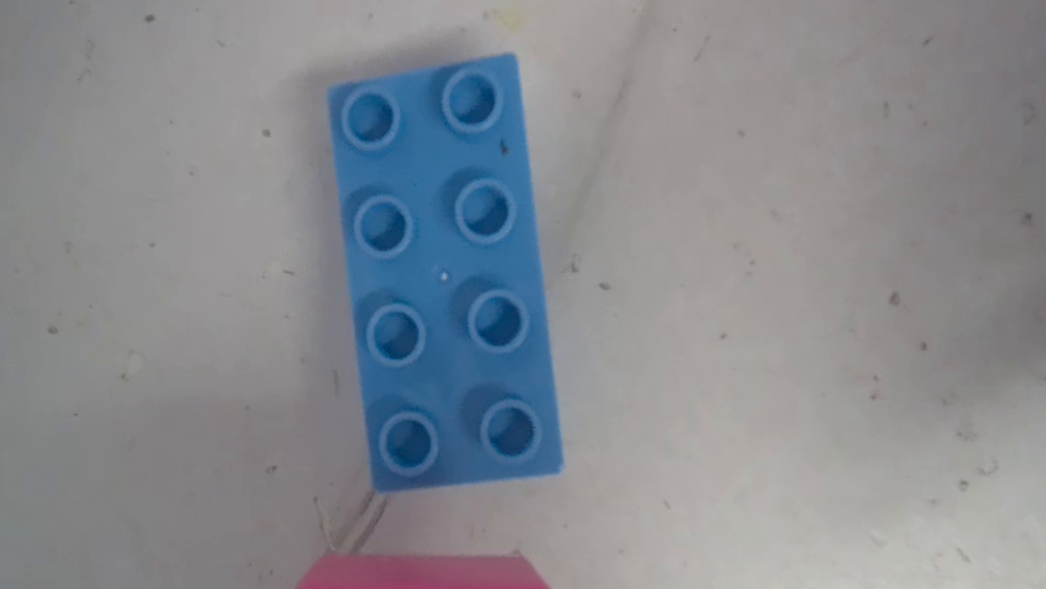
the blue brick at x=426, y=133 width across	3.1 cm.
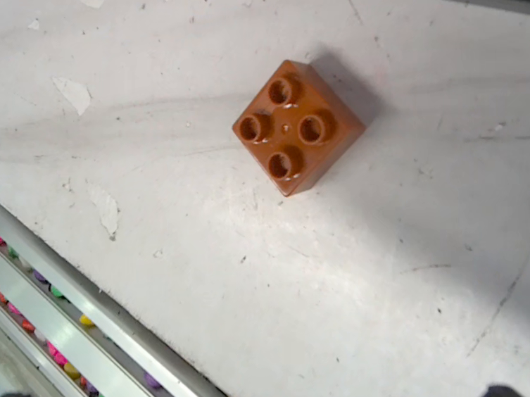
the orange-brown brick at x=294, y=127 width across	3.4 cm.
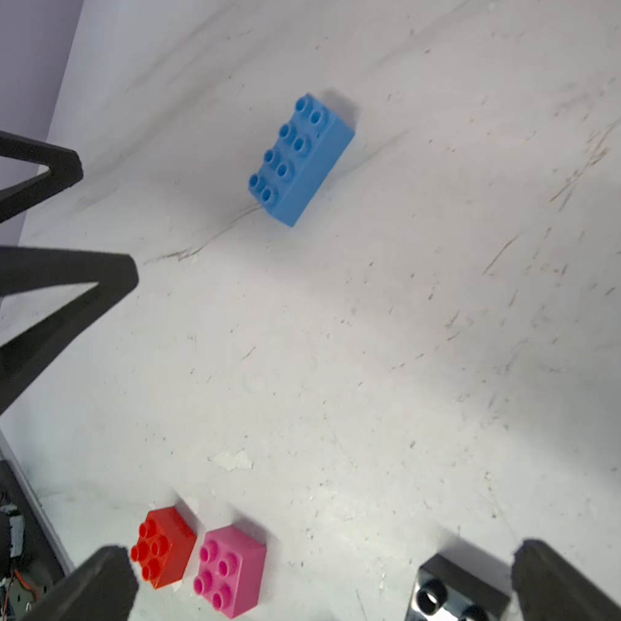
the pink brick at x=232, y=557 width across	3.6 cm.
